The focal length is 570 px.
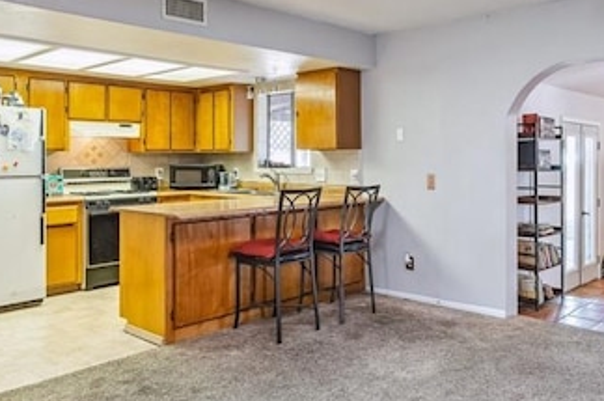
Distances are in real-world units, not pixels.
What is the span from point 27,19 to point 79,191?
3.07 m

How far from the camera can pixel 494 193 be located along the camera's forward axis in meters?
4.40

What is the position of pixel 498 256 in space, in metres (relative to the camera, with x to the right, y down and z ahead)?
(1.54, 0.43, 4.41)

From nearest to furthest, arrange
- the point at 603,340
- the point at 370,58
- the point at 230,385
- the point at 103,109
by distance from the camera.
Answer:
the point at 230,385 → the point at 603,340 → the point at 370,58 → the point at 103,109

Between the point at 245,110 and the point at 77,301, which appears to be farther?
the point at 245,110

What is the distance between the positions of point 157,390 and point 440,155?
9.32 feet

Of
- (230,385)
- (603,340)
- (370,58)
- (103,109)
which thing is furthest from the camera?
(103,109)

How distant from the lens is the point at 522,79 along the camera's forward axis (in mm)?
4143

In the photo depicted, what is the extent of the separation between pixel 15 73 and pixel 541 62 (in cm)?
467

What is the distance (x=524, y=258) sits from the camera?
4964 mm

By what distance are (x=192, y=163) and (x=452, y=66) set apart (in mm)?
3787

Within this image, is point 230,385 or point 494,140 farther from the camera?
point 494,140

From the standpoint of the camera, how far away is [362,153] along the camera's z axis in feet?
17.6

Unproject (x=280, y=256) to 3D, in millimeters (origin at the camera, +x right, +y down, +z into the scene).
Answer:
(-142, 384, 4078)

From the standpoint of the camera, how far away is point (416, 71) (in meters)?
4.85

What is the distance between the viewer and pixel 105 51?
4224 millimetres

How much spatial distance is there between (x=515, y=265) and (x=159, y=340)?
8.97ft

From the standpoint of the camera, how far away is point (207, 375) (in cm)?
337

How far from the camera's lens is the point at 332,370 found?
3.41 metres

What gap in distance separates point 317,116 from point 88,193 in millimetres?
2662

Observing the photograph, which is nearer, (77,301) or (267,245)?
(267,245)

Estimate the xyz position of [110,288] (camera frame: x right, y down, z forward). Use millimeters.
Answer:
(-1846, 834, 5739)

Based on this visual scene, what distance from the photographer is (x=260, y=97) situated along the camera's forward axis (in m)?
6.51
